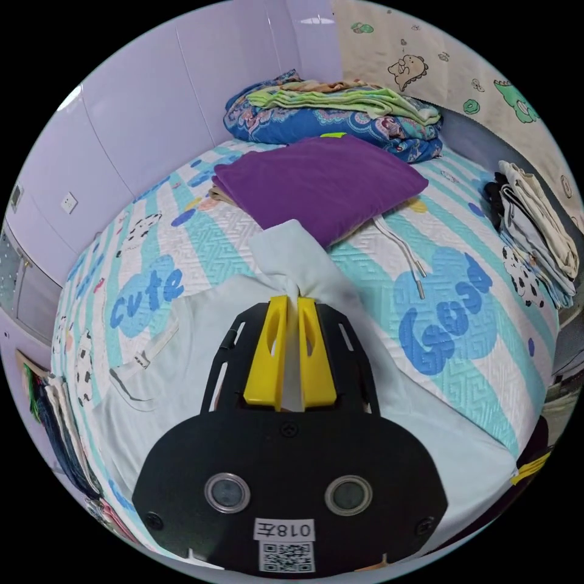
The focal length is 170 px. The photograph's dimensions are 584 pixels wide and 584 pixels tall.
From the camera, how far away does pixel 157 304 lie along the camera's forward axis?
230 millimetres

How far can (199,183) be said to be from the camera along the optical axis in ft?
1.483

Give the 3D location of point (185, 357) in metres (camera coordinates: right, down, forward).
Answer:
(-0.141, 0.076, 0.185)

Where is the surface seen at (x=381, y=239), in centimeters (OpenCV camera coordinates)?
(13.2, -9.0, 23.6)

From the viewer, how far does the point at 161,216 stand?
0.393 metres

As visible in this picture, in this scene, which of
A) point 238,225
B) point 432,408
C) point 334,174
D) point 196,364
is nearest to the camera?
point 432,408

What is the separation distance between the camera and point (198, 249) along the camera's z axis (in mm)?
268

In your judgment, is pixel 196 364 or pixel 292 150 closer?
pixel 196 364

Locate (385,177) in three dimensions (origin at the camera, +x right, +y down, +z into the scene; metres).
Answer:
(0.146, -0.194, 0.214)

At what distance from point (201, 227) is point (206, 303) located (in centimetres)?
18.6

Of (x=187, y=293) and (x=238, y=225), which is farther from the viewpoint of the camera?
(x=238, y=225)

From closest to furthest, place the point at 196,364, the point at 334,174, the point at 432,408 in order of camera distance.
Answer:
the point at 432,408 → the point at 196,364 → the point at 334,174

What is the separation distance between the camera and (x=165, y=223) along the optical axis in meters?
0.356

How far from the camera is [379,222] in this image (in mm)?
240

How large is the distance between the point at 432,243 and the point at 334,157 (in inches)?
8.99

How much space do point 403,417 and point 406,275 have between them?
0.178 m

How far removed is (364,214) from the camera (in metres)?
0.203

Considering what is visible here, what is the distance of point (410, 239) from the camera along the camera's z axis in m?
0.233

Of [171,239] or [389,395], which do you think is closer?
[389,395]

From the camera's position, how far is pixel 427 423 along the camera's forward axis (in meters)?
0.120

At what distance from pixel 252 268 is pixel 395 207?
0.284 meters

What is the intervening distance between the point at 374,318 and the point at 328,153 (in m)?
0.300

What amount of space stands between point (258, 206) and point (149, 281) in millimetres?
249
